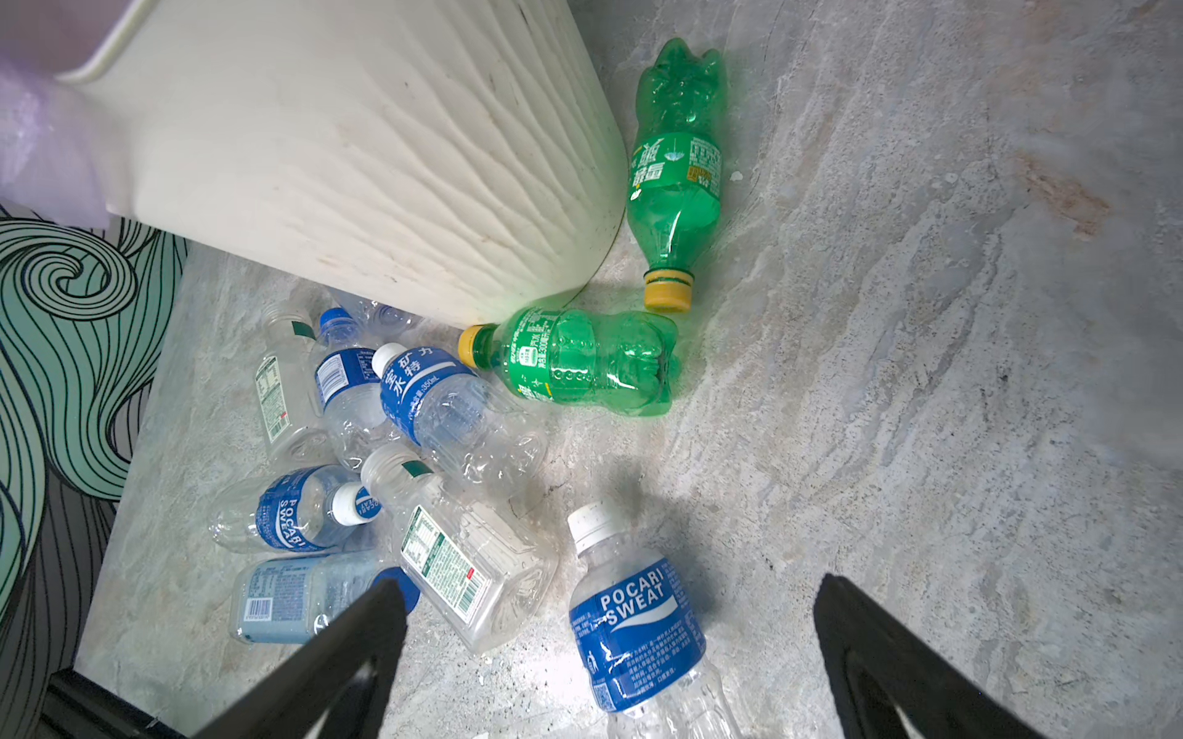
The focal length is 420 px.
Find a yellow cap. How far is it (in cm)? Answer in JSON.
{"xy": [667, 283], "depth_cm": 25.5}
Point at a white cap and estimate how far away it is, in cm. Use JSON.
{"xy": [593, 521], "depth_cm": 23.6}
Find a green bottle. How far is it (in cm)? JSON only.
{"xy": [573, 358], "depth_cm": 25.0}
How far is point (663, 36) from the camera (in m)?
0.348
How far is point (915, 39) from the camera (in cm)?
26.4
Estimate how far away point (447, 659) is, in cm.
30.8
